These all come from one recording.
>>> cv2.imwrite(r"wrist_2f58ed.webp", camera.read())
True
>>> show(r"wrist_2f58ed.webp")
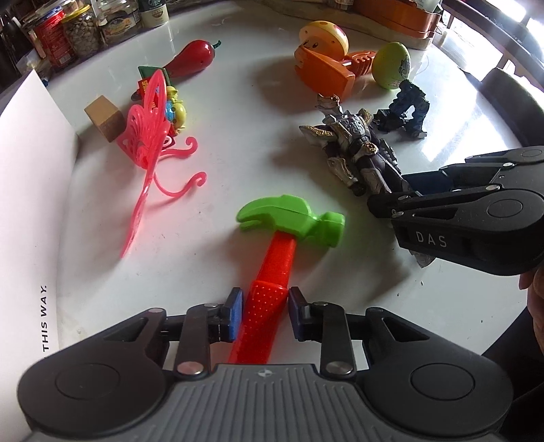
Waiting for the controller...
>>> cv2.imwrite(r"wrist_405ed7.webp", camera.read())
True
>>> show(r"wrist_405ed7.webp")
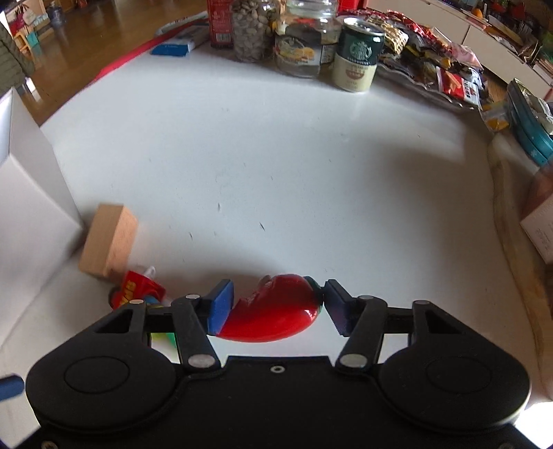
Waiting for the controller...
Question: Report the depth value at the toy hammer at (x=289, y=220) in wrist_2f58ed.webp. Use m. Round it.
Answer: 0.16 m.

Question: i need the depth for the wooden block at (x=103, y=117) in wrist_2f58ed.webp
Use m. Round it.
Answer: 0.20 m.

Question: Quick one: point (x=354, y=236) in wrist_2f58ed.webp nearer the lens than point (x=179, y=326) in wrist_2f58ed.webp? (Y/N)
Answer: N.

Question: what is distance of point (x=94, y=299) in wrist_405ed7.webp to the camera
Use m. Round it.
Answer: 0.18 m.

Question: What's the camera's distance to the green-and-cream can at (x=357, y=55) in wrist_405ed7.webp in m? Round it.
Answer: 0.26 m.

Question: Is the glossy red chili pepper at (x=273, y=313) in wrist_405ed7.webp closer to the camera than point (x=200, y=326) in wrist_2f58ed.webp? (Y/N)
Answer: N.

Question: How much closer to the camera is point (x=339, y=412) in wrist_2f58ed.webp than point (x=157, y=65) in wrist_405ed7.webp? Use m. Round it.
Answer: 0.29 m.

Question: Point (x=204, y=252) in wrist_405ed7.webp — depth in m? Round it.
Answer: 0.20 m.

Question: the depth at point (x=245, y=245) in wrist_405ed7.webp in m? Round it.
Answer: 0.21 m.

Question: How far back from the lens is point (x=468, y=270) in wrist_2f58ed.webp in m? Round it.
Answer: 0.18 m.

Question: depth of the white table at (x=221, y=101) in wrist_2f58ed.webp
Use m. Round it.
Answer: 0.24 m.

